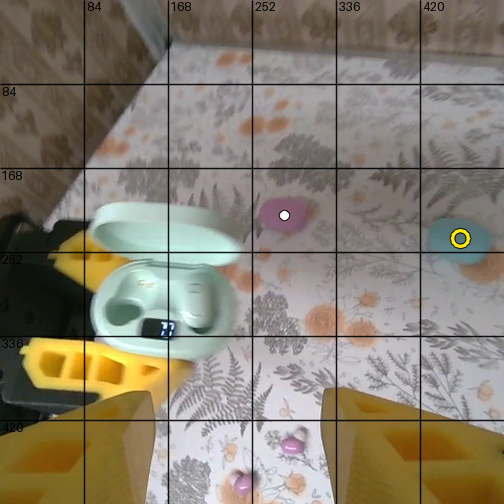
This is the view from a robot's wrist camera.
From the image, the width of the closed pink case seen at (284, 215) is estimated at 6.1 centimetres.
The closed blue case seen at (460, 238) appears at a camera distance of 41.4 centimetres.
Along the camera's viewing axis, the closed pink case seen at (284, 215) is 50.4 centimetres out.
